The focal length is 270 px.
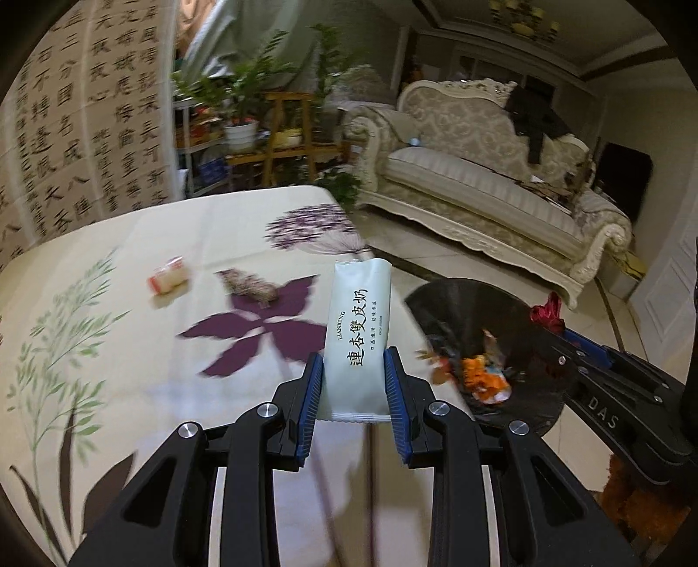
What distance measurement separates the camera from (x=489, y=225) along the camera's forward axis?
1.338m

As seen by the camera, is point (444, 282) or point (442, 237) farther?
point (442, 237)

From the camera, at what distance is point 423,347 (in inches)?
8.04

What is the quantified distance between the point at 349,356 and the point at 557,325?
0.158 meters

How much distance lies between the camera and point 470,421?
71mm

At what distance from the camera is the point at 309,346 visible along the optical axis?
0.193 m

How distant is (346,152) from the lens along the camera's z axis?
8.186 ft

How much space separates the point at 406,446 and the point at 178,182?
1.161 metres

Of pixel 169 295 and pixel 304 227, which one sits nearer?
pixel 169 295

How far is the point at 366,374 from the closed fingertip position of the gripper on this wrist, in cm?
1.9

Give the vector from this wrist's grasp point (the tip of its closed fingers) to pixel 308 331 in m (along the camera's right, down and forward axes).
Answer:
(-0.034, -0.005, 0.073)

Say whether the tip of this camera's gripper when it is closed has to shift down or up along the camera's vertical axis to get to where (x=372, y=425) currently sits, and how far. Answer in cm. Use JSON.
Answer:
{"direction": "down", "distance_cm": 4.9}

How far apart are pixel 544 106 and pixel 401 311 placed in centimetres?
218.2

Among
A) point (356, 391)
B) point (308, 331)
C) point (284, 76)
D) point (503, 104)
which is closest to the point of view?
point (356, 391)

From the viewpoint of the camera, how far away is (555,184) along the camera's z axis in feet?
4.656

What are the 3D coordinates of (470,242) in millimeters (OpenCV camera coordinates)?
(699, -298, 1459)

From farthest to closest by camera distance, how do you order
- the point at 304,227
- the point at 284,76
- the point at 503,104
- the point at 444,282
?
the point at 503,104, the point at 284,76, the point at 444,282, the point at 304,227

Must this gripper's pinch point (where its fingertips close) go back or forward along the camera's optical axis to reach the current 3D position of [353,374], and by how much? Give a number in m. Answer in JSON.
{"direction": "back", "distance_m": 0.018}

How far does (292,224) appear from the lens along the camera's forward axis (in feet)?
1.048

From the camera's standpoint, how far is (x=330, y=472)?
0.129m

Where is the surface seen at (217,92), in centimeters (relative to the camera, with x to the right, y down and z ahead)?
(-60.0, -88.7, 82.0)

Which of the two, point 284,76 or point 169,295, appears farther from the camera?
point 284,76

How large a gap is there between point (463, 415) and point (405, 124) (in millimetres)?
1912

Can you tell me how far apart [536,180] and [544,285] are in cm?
75.4

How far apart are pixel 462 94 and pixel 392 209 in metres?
1.188

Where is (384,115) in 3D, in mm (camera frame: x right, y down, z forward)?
(182, -1025, 1291)

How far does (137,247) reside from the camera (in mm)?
258
